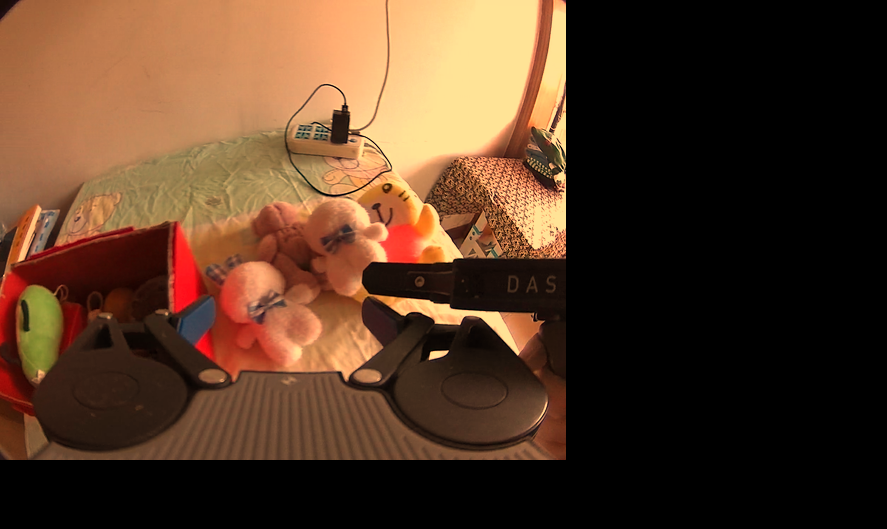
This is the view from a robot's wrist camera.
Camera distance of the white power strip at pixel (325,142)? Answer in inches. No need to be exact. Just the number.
21

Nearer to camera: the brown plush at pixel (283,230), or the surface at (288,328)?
surface at (288,328)

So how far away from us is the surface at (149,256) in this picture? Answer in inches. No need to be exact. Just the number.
11

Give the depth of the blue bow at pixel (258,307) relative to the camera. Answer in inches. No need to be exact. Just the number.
11

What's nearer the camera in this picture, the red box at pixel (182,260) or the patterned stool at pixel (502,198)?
red box

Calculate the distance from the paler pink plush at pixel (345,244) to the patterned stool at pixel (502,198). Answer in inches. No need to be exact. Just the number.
30

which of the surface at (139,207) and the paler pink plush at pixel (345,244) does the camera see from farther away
surface at (139,207)

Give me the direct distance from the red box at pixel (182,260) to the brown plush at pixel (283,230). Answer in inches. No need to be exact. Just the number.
6

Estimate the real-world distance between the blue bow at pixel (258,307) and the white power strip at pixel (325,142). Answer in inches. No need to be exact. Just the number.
16

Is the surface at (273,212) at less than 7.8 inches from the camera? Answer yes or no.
No

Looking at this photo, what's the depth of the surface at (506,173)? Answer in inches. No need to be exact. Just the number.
30

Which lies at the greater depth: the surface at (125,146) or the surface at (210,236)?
surface at (125,146)

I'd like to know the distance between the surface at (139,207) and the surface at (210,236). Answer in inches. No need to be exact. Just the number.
8

